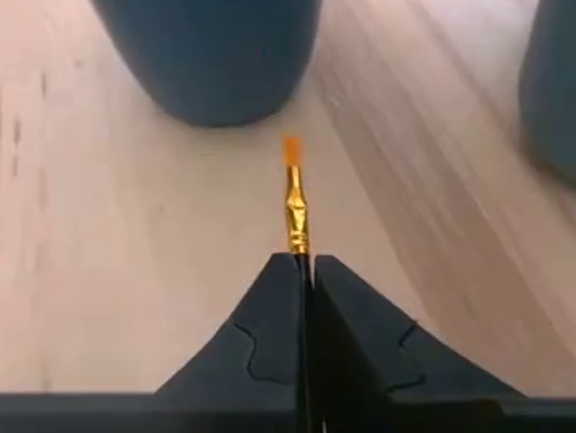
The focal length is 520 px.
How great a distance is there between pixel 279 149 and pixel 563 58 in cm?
7.9

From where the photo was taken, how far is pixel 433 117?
0.17 meters

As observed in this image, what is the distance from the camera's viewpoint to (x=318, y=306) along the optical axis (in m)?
0.09

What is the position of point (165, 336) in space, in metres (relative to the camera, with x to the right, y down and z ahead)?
(-0.031, 0.031, 0.131)

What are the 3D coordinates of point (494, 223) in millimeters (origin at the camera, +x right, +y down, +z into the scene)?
(57, 2, 146)

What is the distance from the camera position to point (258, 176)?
0.16m

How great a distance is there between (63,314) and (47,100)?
8.4 centimetres

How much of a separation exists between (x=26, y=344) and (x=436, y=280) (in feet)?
0.35

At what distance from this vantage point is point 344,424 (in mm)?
77

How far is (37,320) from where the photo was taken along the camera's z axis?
13.5 centimetres

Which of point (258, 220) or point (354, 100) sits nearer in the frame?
point (258, 220)

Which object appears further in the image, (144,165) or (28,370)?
(144,165)

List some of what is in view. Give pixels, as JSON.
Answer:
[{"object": "thin brush", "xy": [294, 209]}, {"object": "gold ferrule", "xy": [300, 243]}]

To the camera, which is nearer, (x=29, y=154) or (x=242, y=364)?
(x=242, y=364)

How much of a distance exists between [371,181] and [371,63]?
51 mm

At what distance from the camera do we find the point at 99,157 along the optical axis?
0.16 meters

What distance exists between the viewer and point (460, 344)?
128 mm

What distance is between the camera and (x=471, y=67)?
17.9 centimetres
